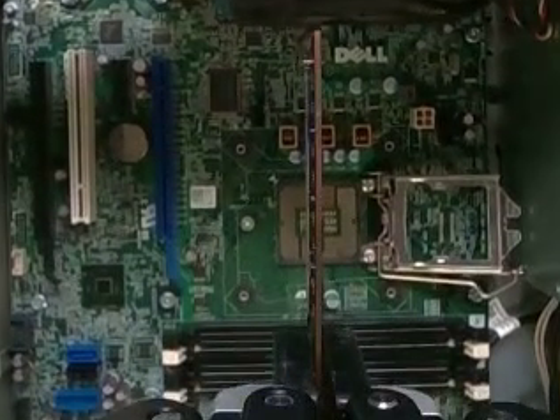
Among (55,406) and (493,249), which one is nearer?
(493,249)

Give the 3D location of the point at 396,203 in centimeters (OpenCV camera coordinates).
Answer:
(5.8, -0.4, 34.9)

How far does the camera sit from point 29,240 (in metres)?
0.358

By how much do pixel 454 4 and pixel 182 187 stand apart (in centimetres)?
16.7

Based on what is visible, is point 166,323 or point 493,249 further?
point 166,323

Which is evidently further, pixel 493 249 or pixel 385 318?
pixel 385 318

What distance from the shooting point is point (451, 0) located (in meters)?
0.241

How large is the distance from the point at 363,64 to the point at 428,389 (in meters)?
0.168

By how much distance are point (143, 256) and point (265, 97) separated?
4.02 inches

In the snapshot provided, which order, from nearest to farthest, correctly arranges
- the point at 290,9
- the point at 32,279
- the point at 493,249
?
the point at 290,9, the point at 493,249, the point at 32,279

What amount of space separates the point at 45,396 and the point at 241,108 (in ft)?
0.589

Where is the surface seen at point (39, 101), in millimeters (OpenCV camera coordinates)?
(-120, -54, 343)

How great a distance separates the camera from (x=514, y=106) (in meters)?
0.337

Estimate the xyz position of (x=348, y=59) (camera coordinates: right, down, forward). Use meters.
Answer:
(0.035, -0.076, 0.347)

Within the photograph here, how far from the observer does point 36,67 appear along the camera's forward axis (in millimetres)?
339

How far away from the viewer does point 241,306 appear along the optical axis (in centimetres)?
36.4

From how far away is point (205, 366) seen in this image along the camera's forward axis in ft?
1.187

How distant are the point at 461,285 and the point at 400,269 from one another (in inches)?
1.19

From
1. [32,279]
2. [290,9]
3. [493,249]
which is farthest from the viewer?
[32,279]

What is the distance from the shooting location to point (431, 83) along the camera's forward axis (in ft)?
1.145

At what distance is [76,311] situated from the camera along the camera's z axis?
0.363 metres

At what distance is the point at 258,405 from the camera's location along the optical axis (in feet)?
0.389

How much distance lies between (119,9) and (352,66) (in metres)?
0.121
